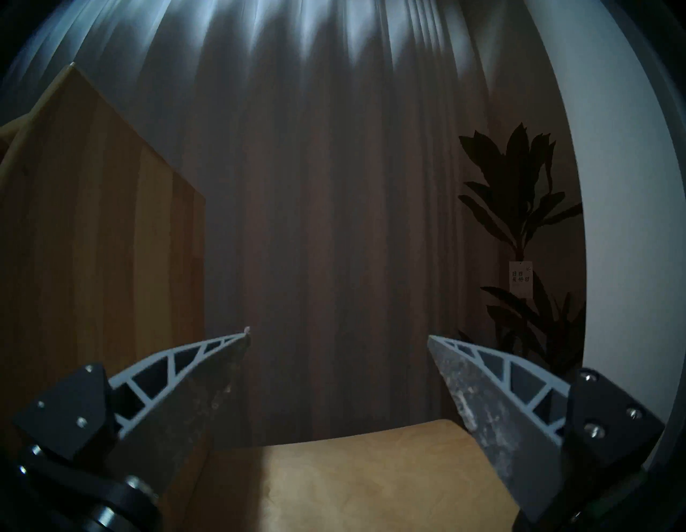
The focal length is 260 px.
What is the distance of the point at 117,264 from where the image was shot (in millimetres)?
170

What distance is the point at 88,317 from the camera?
0.441 ft

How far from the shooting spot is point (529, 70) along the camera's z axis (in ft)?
3.368

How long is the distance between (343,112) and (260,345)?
0.946 m

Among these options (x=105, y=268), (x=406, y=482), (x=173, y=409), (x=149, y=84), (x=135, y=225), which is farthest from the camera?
(x=149, y=84)

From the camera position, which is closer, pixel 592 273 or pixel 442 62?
pixel 592 273

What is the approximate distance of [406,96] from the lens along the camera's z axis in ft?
3.539

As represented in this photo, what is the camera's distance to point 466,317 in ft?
3.602

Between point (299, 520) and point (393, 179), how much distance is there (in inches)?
41.15

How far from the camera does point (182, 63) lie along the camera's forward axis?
2.887 feet

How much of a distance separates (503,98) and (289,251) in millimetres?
1353

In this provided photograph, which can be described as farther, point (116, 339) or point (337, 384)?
point (337, 384)

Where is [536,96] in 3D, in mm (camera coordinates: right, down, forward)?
(927, -793, 1022)

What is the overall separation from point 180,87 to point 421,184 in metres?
1.038

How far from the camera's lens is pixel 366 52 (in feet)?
3.483

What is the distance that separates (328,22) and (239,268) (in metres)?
1.148

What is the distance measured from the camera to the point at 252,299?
90.2 centimetres

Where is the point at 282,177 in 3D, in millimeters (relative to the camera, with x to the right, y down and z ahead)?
(-206, -320, 940)

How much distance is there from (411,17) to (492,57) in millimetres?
510

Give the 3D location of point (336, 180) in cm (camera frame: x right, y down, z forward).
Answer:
(-0.8, -31.6, 97.3)

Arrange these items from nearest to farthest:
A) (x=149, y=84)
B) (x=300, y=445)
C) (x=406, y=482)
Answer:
(x=406, y=482) → (x=300, y=445) → (x=149, y=84)

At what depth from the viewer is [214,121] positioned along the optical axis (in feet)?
2.963

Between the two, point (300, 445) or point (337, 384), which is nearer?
point (300, 445)
